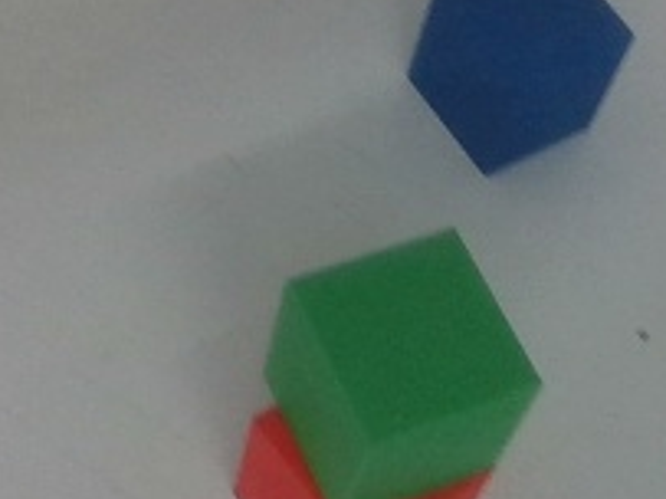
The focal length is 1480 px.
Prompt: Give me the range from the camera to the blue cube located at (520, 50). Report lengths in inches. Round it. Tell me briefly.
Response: From the lens, the blue cube located at (520, 50) is about 20 inches away.

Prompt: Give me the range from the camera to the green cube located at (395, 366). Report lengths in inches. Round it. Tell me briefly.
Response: From the lens, the green cube located at (395, 366) is about 15 inches away.

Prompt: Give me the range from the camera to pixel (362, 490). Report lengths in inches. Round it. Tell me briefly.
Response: From the lens, pixel (362, 490) is about 15 inches away.

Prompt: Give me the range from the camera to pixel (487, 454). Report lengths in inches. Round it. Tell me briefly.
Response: From the lens, pixel (487, 454) is about 16 inches away.

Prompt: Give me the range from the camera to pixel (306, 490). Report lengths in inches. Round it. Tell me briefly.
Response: From the lens, pixel (306, 490) is about 16 inches away.

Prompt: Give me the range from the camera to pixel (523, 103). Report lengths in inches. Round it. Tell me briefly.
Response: From the lens, pixel (523, 103) is about 21 inches away.

